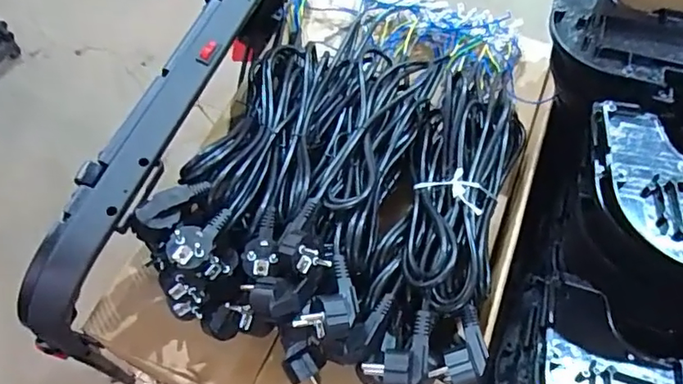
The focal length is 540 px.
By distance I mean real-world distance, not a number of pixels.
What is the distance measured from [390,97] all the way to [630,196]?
262 mm

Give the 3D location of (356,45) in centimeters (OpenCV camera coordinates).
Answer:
(1.8, -17.9, 65.3)

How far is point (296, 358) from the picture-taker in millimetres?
469

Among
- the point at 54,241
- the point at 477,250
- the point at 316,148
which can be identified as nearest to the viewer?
the point at 54,241

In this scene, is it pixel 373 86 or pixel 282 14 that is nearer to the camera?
pixel 373 86

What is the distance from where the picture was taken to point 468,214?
1.623ft

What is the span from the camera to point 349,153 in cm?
53.5

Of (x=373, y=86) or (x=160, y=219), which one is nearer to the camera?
(x=160, y=219)

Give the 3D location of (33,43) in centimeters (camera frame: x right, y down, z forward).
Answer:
(-109.2, -52.7, 191.5)

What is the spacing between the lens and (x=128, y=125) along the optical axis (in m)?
0.480

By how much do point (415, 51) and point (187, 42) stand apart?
0.979 ft

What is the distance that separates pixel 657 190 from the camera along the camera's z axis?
0.459 metres

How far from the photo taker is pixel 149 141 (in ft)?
1.546

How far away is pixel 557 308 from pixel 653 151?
167mm

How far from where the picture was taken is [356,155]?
539mm

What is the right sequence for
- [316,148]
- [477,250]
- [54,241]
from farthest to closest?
1. [316,148]
2. [477,250]
3. [54,241]

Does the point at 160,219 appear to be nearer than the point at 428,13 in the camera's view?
Yes

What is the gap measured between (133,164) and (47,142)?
1549mm

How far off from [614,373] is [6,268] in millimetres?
1720

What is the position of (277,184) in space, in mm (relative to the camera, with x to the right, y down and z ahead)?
(-63, -7, 526)

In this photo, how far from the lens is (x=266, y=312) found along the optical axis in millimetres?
437

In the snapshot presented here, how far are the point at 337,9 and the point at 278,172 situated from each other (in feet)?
0.908

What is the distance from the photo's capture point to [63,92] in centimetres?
183.6
